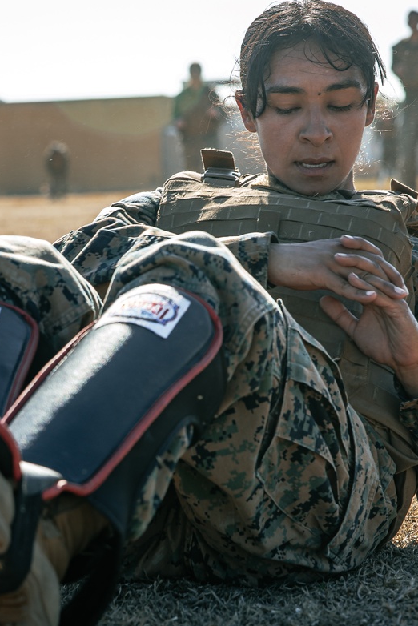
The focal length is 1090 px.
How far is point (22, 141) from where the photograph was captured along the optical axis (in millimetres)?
37211

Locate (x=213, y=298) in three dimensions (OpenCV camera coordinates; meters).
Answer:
(0.01, -0.02, 1.54)

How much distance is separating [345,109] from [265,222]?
319 mm

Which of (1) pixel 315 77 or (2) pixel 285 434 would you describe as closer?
(2) pixel 285 434

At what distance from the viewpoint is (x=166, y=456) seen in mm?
1433

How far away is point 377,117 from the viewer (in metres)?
2.54

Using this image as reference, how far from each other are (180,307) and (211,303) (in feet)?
0.19

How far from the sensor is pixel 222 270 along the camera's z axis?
1.56m

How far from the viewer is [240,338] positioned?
5.05ft

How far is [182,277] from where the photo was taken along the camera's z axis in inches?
61.0

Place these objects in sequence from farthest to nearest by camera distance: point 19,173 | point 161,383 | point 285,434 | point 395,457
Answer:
point 19,173, point 395,457, point 285,434, point 161,383

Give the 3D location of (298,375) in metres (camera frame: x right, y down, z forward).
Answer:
(0.14, 0.09, 1.66)

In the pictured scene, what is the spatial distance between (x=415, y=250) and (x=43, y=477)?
1.07 m

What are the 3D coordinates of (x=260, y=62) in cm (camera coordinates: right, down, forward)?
(10, -51, 228)

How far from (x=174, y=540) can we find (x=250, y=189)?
28.5 inches

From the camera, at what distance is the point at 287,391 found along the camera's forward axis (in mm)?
1661

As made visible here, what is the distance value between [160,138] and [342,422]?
3594 cm

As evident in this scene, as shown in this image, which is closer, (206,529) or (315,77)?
(206,529)

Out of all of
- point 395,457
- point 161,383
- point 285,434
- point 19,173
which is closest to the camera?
point 161,383

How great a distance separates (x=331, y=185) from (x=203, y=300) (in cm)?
81

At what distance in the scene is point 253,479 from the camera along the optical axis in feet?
5.48

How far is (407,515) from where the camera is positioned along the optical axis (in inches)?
101

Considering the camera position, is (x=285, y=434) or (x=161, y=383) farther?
(x=285, y=434)
